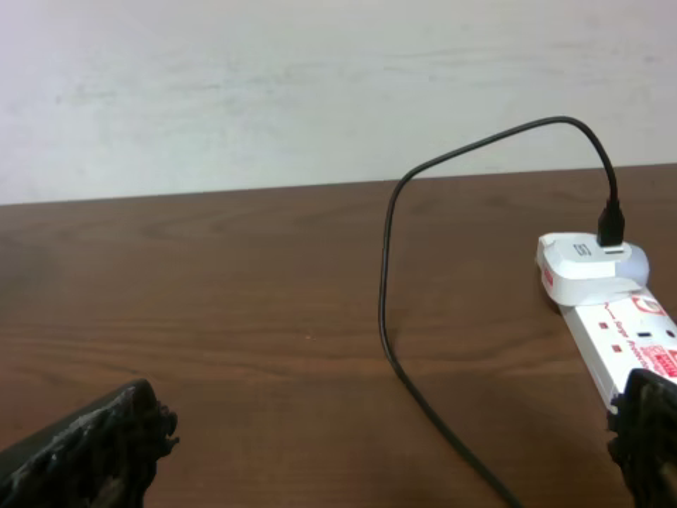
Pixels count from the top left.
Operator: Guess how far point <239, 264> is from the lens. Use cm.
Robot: About 47.6 cm.
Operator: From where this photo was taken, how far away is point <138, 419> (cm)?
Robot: About 8.5 cm.
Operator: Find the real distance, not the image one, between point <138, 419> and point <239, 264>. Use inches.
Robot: About 15.6 in.
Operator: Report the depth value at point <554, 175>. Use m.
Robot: About 0.553 m.
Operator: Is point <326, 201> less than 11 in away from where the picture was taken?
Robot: No.
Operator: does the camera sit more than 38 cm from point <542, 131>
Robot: Yes.
